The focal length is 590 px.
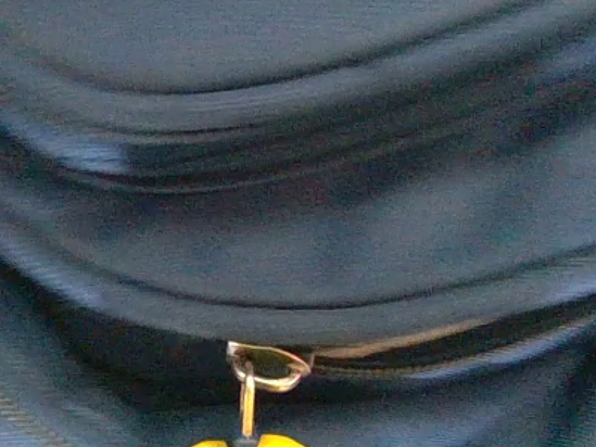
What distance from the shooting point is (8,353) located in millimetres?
111

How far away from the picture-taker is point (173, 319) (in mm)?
109

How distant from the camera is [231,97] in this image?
102mm

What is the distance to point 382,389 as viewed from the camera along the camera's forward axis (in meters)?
0.125

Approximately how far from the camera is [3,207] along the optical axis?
4.33 inches

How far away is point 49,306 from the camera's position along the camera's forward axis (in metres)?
0.117

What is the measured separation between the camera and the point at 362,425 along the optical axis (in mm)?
123
